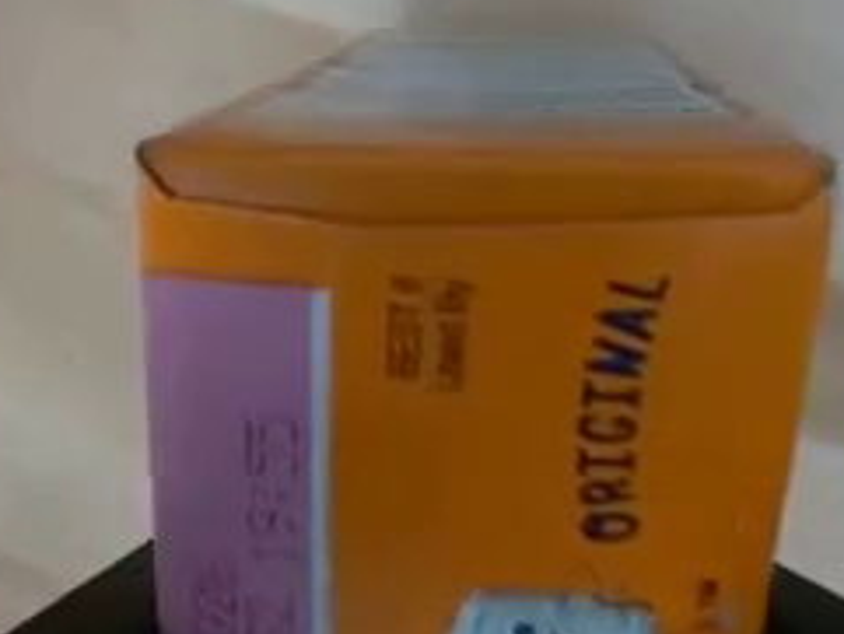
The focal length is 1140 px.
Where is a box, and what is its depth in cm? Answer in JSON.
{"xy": [492, 236], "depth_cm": 6.6}
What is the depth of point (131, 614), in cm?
8.3
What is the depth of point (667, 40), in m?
0.18
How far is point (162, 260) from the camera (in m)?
0.07
